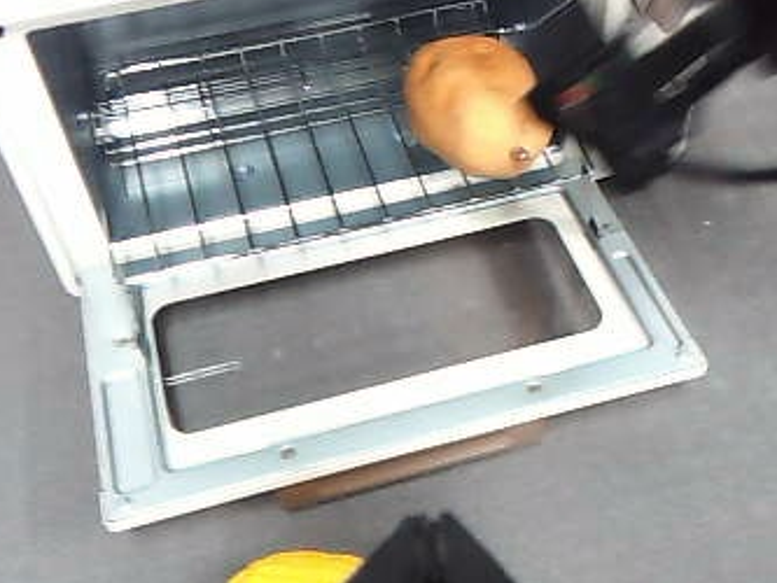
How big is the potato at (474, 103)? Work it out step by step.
Real size ≈ 7.4 cm
Opposite edges: (450, 37), (500, 175)
Apparent size = √((500 − 450)² + (175 − 37)²) = 147 px
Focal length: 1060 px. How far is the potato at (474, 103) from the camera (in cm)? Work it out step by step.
Distance from the camera = focal length × real size / apparent size = 1060 × 7.4 / 147 = 53.4 cm
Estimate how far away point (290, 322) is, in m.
0.59
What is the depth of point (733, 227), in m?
0.62
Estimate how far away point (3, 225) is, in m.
0.64
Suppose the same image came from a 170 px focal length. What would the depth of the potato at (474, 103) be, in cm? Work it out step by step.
Distance from the camera = focal length × real size / apparent size = 170 × 7.4 / 147 = 8.6 cm
